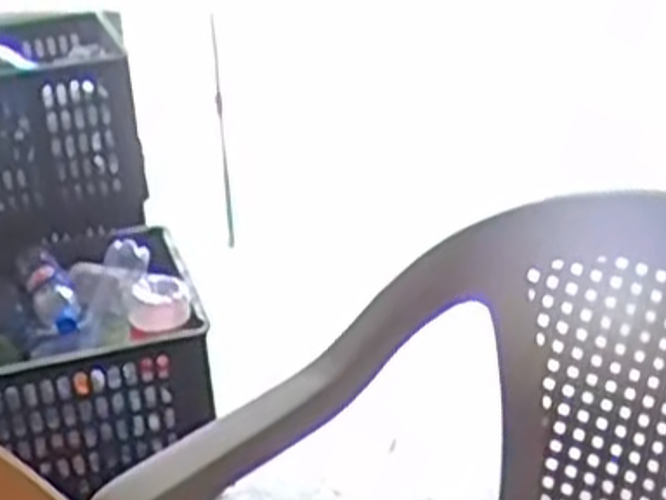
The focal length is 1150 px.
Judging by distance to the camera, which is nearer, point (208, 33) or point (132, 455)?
point (132, 455)

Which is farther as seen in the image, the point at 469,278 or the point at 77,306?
the point at 77,306

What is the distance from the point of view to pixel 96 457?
1.637 metres

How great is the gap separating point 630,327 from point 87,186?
1.105m

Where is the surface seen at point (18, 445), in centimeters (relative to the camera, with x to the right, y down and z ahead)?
(-42.8, 26.5, 157.2)

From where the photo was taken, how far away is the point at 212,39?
2.002 m

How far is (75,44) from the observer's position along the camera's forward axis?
6.078ft

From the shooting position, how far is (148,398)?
159.6 centimetres

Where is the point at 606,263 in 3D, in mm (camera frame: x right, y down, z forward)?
(202, 10, 848)

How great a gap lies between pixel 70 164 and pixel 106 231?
11.9 cm

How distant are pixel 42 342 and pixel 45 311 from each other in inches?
1.75

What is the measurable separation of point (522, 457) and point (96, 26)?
1.151 m

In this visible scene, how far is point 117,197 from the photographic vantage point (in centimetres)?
179.2

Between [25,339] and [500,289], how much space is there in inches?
36.70

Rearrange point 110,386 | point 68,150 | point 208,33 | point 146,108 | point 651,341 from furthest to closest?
point 146,108 → point 208,33 → point 68,150 → point 110,386 → point 651,341

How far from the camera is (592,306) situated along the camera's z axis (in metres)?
0.891

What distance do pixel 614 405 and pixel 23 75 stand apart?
112.4cm

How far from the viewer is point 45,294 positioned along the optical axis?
5.371 feet

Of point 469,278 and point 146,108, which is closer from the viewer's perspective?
point 469,278

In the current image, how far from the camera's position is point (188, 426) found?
1.638 m

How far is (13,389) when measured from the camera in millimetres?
1531

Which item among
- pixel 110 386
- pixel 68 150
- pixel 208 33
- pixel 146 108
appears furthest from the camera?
pixel 146 108

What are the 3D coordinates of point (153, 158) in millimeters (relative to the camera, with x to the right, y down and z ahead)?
(-368, -187, 2366)
